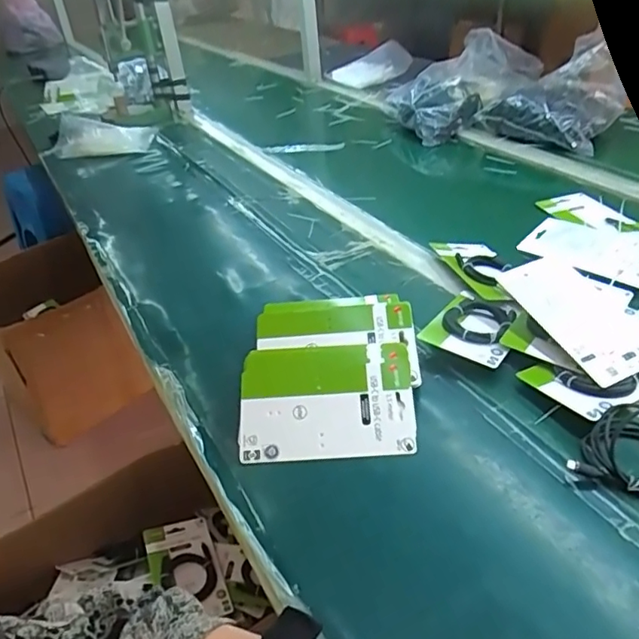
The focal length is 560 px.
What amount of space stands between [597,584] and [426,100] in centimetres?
116.5

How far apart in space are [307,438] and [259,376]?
9.0 cm

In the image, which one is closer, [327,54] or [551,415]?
[551,415]

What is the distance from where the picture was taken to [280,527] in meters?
0.519

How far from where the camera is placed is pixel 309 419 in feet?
1.941

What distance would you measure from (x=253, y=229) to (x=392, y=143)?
1.791 feet

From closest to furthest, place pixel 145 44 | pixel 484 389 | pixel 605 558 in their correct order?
pixel 605 558, pixel 484 389, pixel 145 44

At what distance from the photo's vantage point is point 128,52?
1.830 meters

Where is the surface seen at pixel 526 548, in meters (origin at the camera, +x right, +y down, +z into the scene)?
(0.174, 0.193, 0.471)

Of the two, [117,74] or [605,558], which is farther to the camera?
[117,74]

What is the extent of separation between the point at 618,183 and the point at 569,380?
655 mm

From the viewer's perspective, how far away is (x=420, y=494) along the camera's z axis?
0.523m

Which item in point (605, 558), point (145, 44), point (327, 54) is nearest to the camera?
point (605, 558)

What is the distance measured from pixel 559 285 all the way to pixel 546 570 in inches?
15.99

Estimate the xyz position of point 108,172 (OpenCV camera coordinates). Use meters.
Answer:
(-0.524, -0.365, 1.386)

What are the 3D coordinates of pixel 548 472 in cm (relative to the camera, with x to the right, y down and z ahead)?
(22.1, 14.7, 53.9)

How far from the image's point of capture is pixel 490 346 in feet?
2.173

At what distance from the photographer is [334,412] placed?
1.942ft

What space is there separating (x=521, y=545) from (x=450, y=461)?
10.1cm

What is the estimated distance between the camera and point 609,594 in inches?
17.22

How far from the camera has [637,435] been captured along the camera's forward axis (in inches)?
21.91

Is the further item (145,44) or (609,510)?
(145,44)

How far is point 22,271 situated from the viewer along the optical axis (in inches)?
62.43
